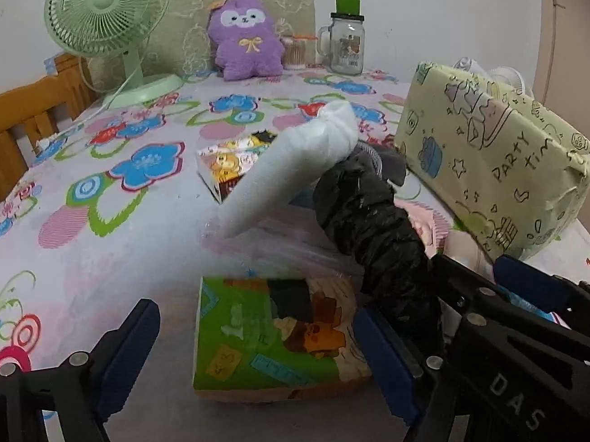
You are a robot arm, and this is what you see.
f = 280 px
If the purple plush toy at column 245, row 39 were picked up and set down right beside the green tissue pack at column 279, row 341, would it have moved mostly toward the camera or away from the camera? Toward the camera
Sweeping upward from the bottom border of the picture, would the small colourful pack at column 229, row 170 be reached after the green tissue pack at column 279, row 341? Yes
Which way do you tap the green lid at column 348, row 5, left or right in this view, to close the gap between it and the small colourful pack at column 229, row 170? Left
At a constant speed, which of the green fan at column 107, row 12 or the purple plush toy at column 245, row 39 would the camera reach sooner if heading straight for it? The green fan
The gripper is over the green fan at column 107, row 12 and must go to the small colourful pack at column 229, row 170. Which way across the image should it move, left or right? Right
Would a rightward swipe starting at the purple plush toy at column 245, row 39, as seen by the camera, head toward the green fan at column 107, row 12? No
